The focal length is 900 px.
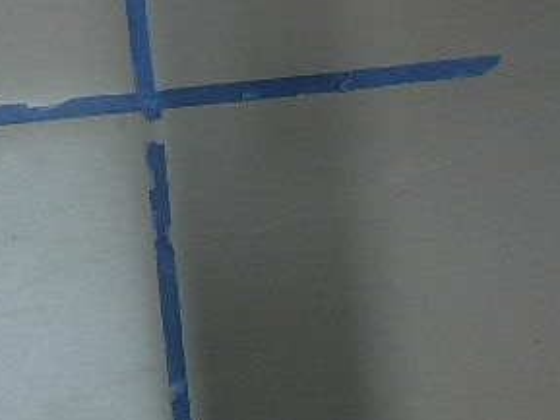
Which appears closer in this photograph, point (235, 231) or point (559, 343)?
point (235, 231)

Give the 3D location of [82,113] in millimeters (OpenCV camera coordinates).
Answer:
(-103, -51, 460)

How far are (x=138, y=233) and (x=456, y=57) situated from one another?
0.191 m

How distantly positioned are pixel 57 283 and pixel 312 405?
0.510 feet

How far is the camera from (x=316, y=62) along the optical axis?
0.475 m

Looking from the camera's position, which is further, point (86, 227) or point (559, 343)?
point (559, 343)

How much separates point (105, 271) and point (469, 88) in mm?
216

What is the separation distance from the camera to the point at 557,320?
514mm

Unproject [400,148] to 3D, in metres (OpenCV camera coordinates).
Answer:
(0.063, -0.033, 0.488)

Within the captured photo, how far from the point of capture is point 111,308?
0.476 metres

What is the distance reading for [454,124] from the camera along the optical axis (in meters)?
0.490

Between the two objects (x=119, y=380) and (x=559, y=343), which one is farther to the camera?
(x=559, y=343)

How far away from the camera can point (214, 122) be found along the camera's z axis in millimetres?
471

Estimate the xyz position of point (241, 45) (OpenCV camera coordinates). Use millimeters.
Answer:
(-20, -86, 467)

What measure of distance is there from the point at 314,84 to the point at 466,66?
0.264ft

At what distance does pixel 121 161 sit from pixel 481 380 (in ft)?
0.761

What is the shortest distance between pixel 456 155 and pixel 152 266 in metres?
0.173

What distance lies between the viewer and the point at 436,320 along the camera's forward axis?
50.4 cm

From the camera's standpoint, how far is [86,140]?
1.516 ft

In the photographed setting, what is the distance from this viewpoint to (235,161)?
47.5 cm

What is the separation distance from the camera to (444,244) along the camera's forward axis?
0.498 metres
